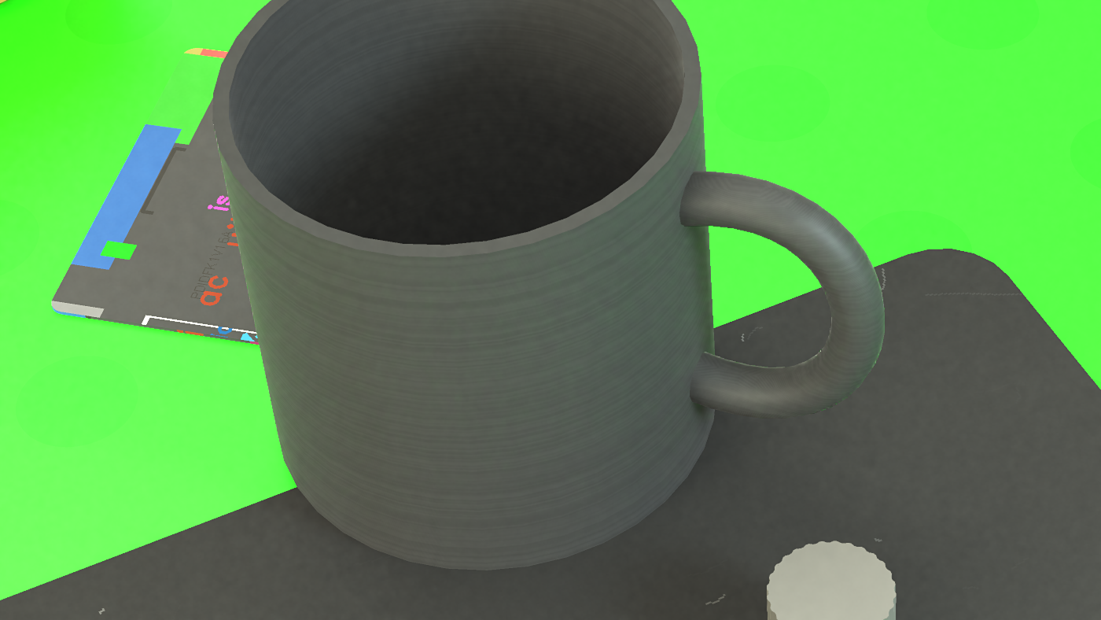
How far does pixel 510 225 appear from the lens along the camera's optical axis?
625 mm

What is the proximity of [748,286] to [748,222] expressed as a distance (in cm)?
9.0

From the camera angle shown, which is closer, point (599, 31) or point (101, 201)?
point (599, 31)

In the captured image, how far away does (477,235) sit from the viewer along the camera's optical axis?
627 millimetres

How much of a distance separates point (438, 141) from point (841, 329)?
107 millimetres

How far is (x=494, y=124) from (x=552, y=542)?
91mm

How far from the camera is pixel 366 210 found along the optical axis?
2.003ft

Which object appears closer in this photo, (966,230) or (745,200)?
(745,200)

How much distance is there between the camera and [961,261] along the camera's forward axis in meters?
0.620

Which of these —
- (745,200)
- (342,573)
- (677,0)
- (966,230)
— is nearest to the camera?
(745,200)

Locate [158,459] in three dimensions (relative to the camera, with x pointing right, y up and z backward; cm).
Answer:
(-7.9, -3.0, -59.8)

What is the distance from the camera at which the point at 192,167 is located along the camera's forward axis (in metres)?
0.657

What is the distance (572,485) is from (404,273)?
6.6 cm

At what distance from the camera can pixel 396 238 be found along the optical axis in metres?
0.621

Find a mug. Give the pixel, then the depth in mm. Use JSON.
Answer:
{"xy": [516, 335], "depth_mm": 526}

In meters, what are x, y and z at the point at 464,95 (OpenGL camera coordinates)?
(-0.017, 0.043, -0.599)

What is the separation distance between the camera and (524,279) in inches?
20.33

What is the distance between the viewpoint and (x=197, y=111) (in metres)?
0.670
